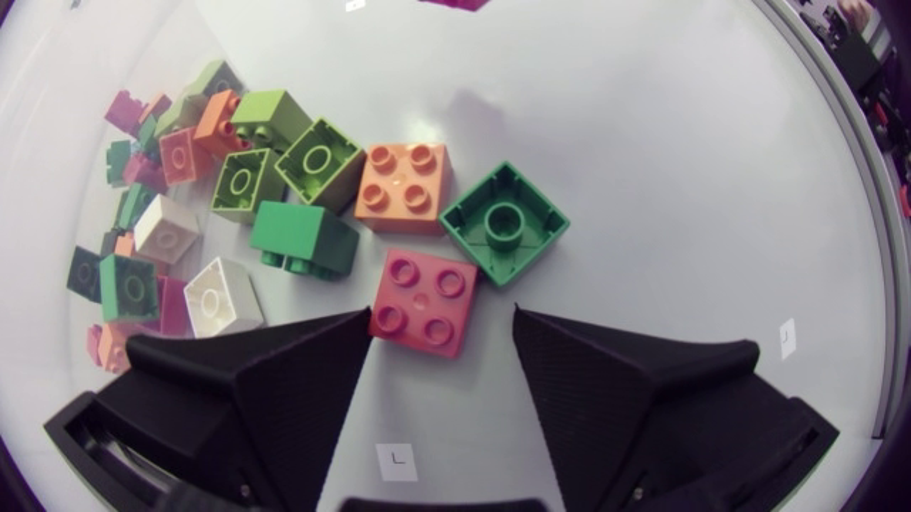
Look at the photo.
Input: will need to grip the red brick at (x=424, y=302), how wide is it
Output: 0.032 meters
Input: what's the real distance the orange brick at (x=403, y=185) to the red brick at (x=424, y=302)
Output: They're about 0.043 meters apart.
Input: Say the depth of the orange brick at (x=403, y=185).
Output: Somewhere near 0.118 meters.
